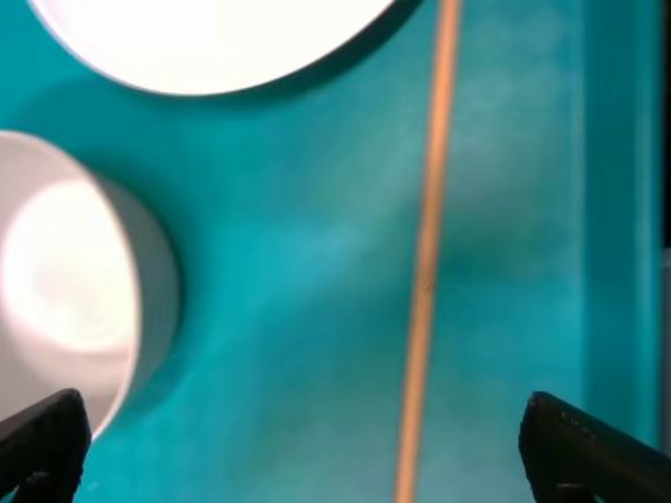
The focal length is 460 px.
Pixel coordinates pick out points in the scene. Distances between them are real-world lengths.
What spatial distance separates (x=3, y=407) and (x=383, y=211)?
175 mm

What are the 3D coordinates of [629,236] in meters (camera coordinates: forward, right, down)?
(0.148, 0.091, -0.005)

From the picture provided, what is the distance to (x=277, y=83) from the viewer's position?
6.96 inches

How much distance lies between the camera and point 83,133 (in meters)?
0.194

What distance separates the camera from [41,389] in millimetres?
188

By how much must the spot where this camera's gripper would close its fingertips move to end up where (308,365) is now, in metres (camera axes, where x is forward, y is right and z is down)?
(0.084, -0.004, 0.010)

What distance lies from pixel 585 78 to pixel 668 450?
0.119 meters

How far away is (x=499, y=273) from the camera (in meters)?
0.165

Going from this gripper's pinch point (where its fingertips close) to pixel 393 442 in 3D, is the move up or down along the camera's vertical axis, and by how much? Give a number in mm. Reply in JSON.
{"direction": "down", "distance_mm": 38}

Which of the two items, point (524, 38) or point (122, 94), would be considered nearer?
point (524, 38)

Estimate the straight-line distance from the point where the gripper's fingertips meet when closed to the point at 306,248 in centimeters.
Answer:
9.0

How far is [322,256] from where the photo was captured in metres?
0.176

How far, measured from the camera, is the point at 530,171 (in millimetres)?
162

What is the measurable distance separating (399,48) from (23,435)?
161 mm

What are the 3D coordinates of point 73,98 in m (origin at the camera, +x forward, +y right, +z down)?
(0.195, -0.118, -0.069)

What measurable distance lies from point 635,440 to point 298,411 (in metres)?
0.128

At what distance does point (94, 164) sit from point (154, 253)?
63 millimetres

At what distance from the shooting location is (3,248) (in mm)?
189

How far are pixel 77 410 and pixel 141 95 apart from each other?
14.4 centimetres

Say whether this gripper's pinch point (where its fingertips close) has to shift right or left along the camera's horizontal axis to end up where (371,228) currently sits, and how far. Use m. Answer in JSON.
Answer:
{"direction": "right", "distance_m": 0.020}

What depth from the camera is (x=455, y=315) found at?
0.553ft

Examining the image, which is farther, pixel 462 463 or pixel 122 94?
pixel 122 94

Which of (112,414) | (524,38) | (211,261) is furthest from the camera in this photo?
(211,261)

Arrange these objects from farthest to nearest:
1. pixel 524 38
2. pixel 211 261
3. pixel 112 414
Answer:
pixel 211 261 > pixel 524 38 > pixel 112 414

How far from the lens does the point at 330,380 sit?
17.8cm

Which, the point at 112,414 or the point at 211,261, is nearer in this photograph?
the point at 112,414

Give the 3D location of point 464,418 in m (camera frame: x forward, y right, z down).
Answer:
(0.169, 0.047, 0.061)
